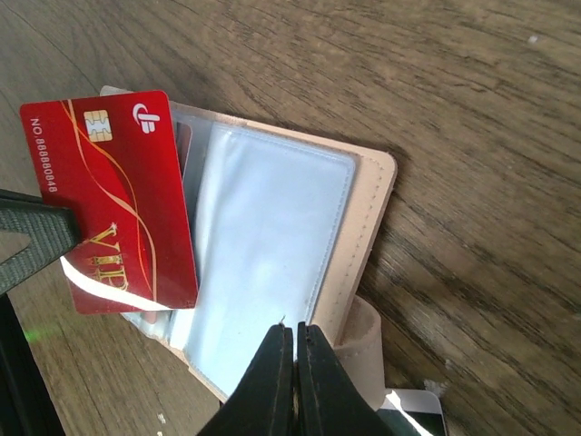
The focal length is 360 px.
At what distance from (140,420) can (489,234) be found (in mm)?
176

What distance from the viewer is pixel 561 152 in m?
0.08

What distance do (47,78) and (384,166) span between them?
24.1cm

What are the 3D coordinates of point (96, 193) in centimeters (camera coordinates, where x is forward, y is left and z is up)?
(13.3, 7.3, 0.9)

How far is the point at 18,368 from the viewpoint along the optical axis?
0.872ft

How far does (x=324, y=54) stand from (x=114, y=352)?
0.18 m

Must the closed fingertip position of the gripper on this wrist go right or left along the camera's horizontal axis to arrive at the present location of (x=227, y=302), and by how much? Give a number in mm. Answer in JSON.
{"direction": "left", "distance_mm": 25}

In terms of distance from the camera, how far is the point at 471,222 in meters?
0.09

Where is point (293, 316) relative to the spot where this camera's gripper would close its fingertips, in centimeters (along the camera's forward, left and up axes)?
(2.0, 0.0, 0.2)

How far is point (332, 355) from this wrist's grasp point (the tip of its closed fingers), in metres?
0.03

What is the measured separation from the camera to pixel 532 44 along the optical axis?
8.3 cm

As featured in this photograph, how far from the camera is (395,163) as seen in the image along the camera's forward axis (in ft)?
0.33

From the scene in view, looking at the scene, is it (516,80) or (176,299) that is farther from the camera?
(176,299)

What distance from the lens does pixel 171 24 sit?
0.16 meters

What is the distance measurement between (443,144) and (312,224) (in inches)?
1.71

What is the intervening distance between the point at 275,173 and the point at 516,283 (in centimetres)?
7.5

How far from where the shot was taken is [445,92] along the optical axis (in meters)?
0.09

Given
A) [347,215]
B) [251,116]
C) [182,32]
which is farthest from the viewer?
[182,32]

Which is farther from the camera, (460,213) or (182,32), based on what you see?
(182,32)

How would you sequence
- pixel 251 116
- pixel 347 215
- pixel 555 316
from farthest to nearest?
pixel 251 116
pixel 347 215
pixel 555 316

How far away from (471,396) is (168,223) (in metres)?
0.11

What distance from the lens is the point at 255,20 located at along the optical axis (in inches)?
5.15

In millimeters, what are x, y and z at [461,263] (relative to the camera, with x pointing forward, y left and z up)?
(91, -45, -12)

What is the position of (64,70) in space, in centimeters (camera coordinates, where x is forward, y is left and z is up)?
(21.8, 13.9, 9.2)

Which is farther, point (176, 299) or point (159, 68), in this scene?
point (159, 68)

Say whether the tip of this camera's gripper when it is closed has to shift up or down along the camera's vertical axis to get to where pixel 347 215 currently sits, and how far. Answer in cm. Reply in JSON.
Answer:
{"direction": "up", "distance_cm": 3.5}

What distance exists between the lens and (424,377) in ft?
0.32
